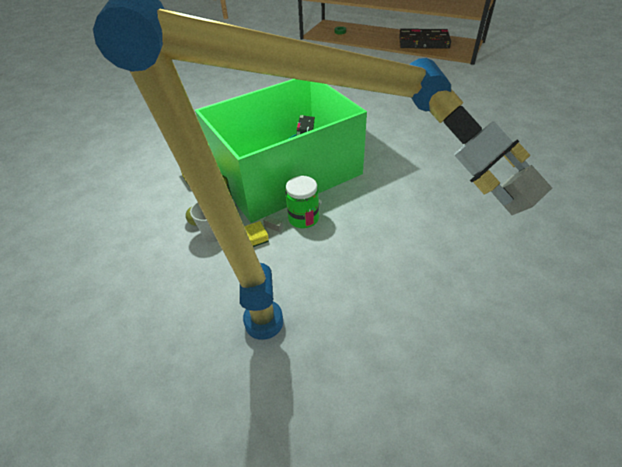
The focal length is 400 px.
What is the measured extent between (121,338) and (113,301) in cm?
11.4

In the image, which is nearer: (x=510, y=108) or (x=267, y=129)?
(x=267, y=129)

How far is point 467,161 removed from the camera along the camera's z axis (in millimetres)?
707

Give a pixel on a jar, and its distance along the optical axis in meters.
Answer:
(302, 201), 1.059 meters

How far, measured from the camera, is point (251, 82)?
178.2 centimetres

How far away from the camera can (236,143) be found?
4.339 ft

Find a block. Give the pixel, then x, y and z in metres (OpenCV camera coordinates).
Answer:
(525, 189), at (0.366, -0.075, 0.689)

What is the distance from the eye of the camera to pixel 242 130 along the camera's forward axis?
1303 millimetres

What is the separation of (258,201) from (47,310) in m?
0.58

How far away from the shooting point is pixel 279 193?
45.25 inches

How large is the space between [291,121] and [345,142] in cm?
30.0

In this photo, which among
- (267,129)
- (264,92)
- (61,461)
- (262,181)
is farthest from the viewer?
(267,129)

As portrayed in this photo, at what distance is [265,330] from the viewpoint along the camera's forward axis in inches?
34.48

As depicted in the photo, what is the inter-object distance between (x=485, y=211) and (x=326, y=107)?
0.58m

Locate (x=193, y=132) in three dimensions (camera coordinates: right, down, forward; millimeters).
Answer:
(-159, -136, 546)

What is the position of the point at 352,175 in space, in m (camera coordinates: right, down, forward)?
(0.131, -0.182, 1.275)

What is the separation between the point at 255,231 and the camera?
1.09 m

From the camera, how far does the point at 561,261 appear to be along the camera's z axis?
3.345ft

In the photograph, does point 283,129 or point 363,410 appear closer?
point 363,410
